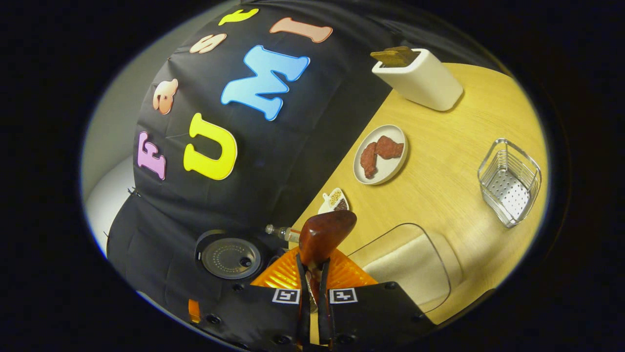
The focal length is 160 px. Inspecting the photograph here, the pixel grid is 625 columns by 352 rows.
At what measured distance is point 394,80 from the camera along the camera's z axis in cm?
29.1

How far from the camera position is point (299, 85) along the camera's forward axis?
0.559 meters

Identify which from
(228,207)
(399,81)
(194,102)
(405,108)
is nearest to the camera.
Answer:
(399,81)

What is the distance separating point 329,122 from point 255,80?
406mm

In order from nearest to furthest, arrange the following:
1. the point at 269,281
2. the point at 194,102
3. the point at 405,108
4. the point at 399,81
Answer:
the point at 269,281, the point at 399,81, the point at 405,108, the point at 194,102

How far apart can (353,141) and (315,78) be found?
14.86 inches

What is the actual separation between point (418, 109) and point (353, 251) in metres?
0.522

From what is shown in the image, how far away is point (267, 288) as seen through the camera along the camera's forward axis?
6.4 centimetres

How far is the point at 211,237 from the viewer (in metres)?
0.364

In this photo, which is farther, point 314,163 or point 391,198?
point 314,163

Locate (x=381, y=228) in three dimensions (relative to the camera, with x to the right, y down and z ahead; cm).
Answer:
(16.6, 14.0, 35.2)

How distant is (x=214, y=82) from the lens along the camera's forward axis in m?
0.487

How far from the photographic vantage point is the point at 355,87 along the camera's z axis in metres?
0.582

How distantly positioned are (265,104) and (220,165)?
409 mm

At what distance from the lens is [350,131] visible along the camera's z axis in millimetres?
688

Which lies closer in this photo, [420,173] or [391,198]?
[420,173]

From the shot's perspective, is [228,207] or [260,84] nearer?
[260,84]

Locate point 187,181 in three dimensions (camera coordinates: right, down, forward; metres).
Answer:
(-0.752, 0.014, 0.706)

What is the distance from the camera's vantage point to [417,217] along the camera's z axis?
0.271 metres

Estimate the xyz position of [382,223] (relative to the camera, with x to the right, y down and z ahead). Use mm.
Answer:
(170, 128, 358)

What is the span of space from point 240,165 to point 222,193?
0.782ft

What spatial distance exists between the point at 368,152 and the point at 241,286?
1.664ft

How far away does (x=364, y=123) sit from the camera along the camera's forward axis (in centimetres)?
67.5
